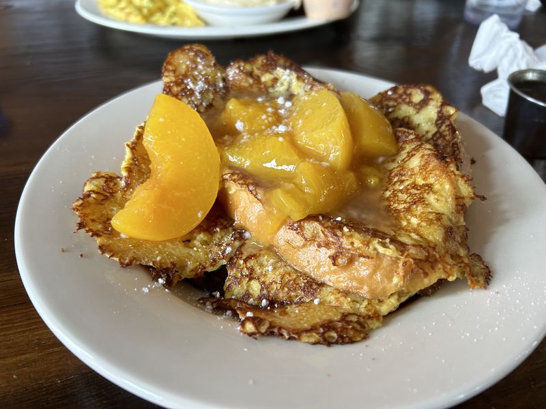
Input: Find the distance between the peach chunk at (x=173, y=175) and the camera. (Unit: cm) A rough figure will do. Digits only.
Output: 31
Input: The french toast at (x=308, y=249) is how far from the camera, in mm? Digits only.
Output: 303
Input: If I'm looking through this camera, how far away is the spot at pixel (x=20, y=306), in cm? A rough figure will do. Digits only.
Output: 31
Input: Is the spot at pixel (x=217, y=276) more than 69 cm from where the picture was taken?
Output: no
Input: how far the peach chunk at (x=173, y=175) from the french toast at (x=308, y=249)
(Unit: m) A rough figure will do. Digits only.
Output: 0.07
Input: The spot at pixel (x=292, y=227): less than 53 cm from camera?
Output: yes
